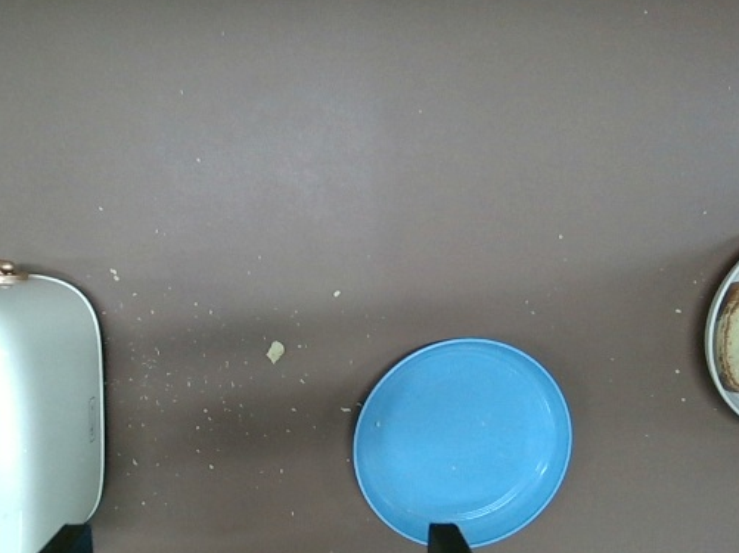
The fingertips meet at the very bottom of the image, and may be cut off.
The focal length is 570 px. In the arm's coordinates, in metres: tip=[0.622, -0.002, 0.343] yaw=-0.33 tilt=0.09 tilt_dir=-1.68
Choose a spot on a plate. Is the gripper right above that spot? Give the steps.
Plate: at (462, 440)
Going straight down, the gripper lands at: (278, 320)
Gap right in the picture ≈ 0.167 m
Gap up in the picture ≈ -0.115 m
Picture right, in the arm's axes = (cos(yaw), sin(yaw)) = (cos(-0.33), sin(-0.33)) = (0.946, -0.324)
Picture up, in the arm's axes = (-sin(yaw), cos(yaw)) = (0.324, 0.946)
Move = gap right * picture right + gap up * picture up = 0.167 * (0.946, -0.324) + (-0.115) * (0.324, 0.946) = (0.121, -0.163) m
Target = tip + move = (0.622, -0.002) + (0.121, -0.163) = (0.743, -0.165) m
Length of the move = sqrt(0.121^2 + (-0.163)^2) = 0.203 m
Lined up (within 0.02 m)? 0.203 >= 0.02, so no
